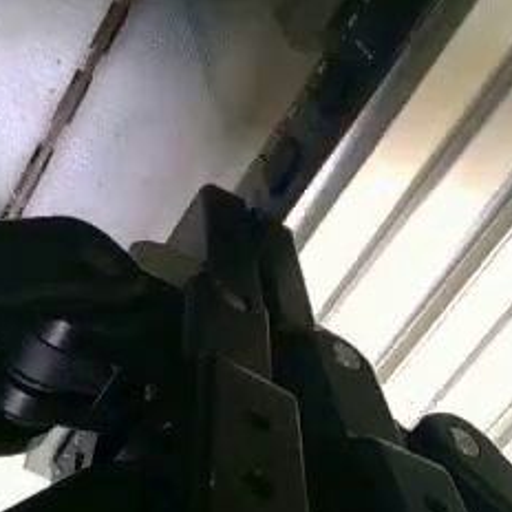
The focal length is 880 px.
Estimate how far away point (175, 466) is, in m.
0.085
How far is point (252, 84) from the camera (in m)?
0.174
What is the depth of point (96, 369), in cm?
11.5
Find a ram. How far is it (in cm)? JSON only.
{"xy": [358, 47], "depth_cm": 14.2}
